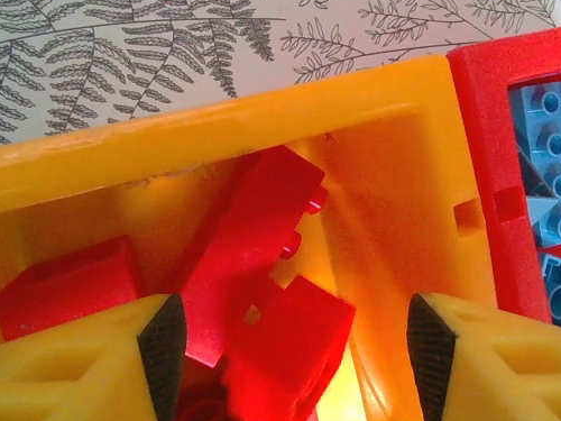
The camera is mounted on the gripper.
<question>The yellow bin at (398, 229) right of the gripper?</question>
<answer>Yes</answer>
<question>what's the forward distance to the yellow bin at (398, 229) from the fingertips along the approach axis</question>
<answer>Around 2 cm</answer>
